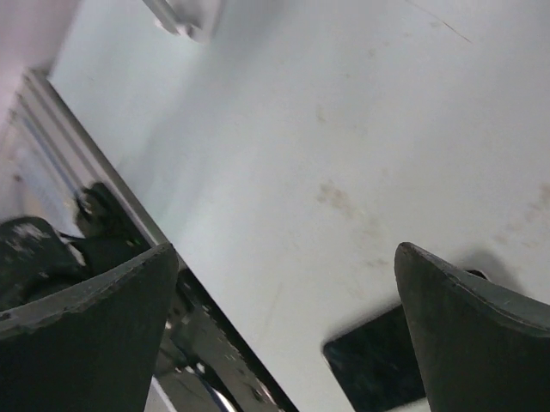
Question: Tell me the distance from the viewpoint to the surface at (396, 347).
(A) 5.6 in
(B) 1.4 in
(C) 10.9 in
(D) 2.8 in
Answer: C

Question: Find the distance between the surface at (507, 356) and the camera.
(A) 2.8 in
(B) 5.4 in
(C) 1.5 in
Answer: A

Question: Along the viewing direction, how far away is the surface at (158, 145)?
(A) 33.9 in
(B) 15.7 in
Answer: B

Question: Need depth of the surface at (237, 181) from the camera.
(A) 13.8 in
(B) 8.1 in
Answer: A

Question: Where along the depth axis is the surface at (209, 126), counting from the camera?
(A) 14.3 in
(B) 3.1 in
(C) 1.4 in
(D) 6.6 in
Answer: A

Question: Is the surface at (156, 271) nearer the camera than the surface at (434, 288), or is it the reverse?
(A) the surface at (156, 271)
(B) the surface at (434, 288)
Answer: B

